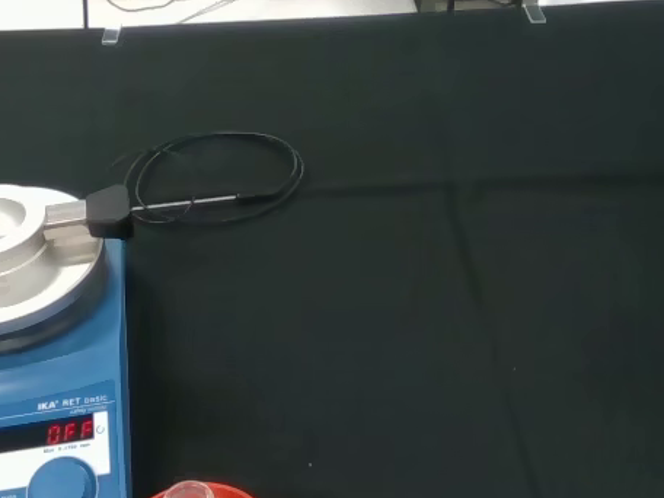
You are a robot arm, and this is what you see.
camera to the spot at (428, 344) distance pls About 26.2 in.
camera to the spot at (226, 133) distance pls About 34.2 in.
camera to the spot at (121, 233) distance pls About 23.6 in.
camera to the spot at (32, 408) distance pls About 21.9 in.
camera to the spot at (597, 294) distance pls About 27.7 in.
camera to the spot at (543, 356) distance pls About 25.9 in.
